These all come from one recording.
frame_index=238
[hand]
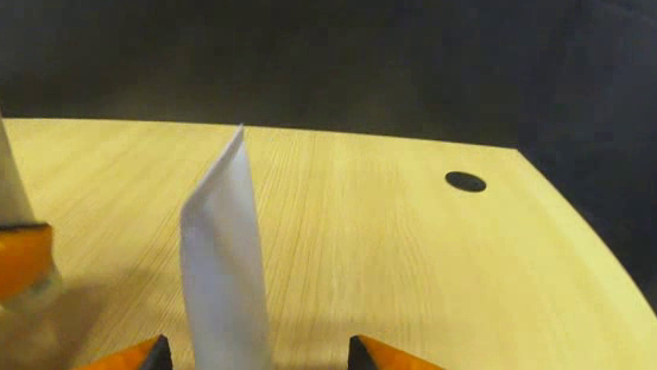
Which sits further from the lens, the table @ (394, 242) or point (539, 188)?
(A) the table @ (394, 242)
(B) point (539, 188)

B

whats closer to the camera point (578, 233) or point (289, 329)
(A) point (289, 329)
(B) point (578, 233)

A

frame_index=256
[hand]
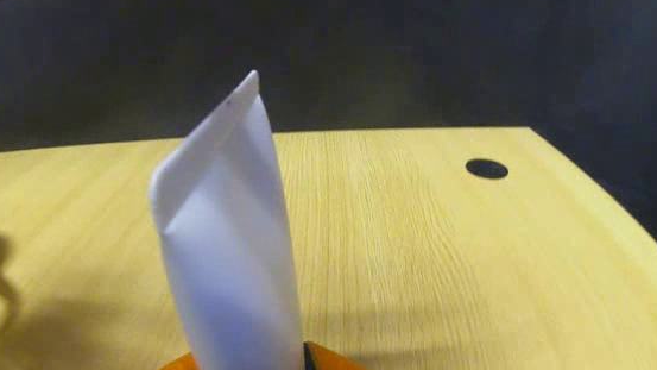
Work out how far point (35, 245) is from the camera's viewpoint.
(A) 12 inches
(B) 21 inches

A

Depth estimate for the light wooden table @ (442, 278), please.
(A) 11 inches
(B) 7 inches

A

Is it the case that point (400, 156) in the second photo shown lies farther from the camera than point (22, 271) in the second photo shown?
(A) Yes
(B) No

A

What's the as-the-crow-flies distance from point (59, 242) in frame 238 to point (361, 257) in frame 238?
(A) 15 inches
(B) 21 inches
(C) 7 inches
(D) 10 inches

D

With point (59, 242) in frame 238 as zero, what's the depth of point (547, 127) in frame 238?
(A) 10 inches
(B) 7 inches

A

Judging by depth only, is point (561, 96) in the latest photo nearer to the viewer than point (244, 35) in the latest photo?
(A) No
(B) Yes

A

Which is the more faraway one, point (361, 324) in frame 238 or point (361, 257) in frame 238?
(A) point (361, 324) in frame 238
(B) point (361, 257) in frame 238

B

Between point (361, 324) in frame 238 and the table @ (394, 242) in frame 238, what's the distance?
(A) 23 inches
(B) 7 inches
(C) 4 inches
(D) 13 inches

C

